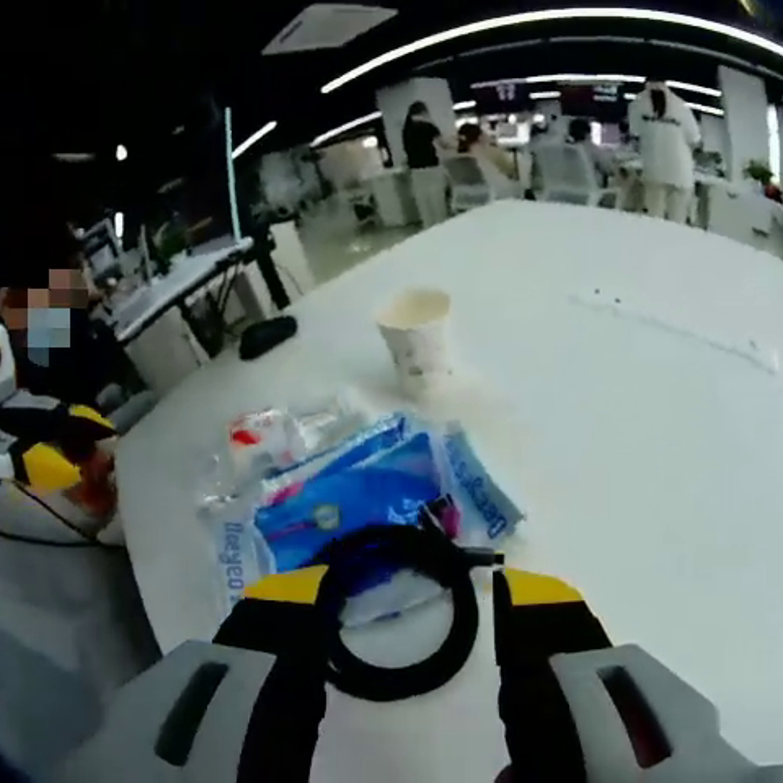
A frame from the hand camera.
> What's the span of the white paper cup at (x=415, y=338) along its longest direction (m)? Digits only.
0.10
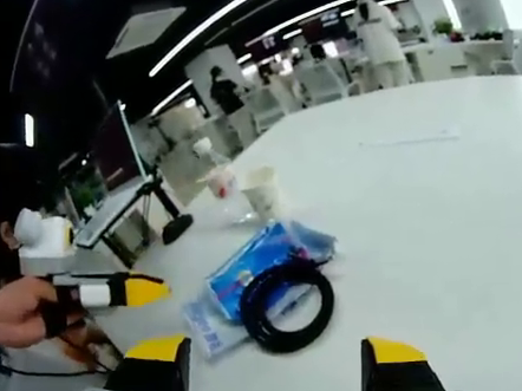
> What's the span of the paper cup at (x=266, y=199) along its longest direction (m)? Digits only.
0.09
